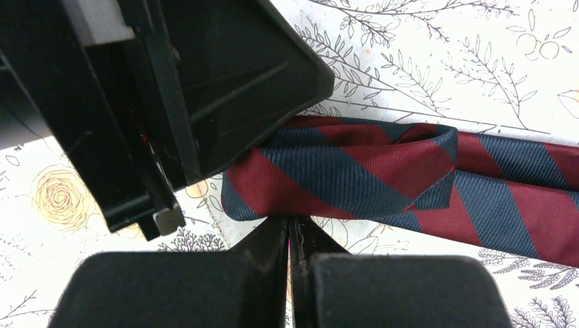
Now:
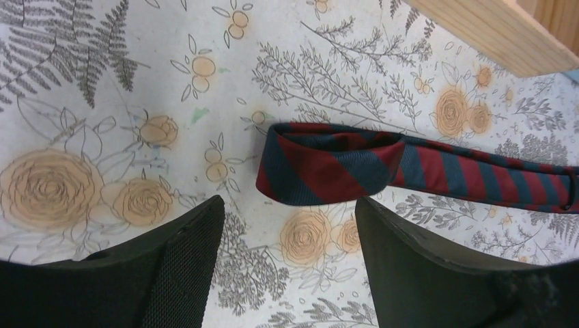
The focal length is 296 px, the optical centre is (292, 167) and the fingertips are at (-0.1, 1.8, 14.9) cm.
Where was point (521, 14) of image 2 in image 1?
out of view
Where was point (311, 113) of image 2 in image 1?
[315, 113]
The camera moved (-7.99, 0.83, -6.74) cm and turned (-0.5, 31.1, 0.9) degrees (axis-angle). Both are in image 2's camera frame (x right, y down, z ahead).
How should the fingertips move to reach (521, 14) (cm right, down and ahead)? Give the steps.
In image 1: out of view, so can't triangulate
Depth by eye ≈ 21.1 cm
Right of the camera ≈ 16.6 cm
Down from the camera ≈ -11.0 cm
From the fingertips = (right, down, depth) − fingertips = (16.6, -11.0, 21.1) − (-0.1, 1.8, 14.9) = (16.7, -12.8, 6.2) cm
Between the fingers? no
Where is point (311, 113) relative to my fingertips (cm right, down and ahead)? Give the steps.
In image 1: (315, 113)
Lens distortion: small
Corrected for the turn = (315, 113) rotated by (0.5, -31.1, -0.9) degrees = (142, 105)
Shift in x = 142 − 311 = -169 px
Pixels from centre = 142 − 292 = -150 px
Depth = (focal length × move right − pixels from centre × move ahead) / shift = (296 × (-7.99) − (-150) × (-6.74)) / (-169) = (-2365.04 − 1011) / (-169) = -3376.04 / (-169) = 20.0 cm
Right of the camera = (x − centre x) × depth / focal length = (311 − 292) × 20.0 / 296 = 1.3 cm
Down from the camera = (y − centre y) × depth / focal length = (113 − 167) × 20.0 / 296 = -3.6 cm
From the fingertips = (right, down, depth) − fingertips = (1.3, -3.6, 20.0) − (-0.1, 1.8, 14.9) = (1.4, -5.4, 5.1) cm
Between the fingers? no
